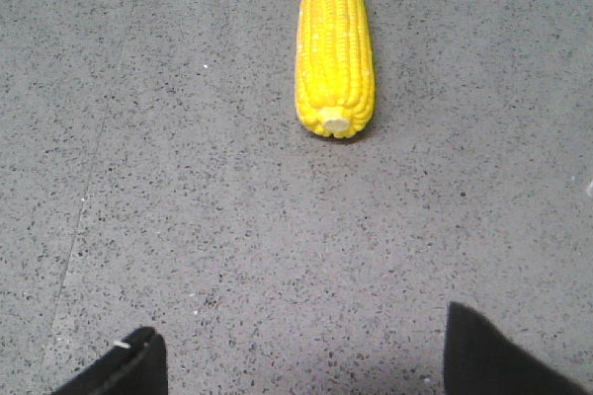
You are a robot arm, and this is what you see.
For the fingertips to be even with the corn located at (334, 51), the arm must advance 22.8 cm.
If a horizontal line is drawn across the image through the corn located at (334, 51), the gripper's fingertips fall below it.
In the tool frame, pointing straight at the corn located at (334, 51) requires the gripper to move up.
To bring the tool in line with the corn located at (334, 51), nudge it right.
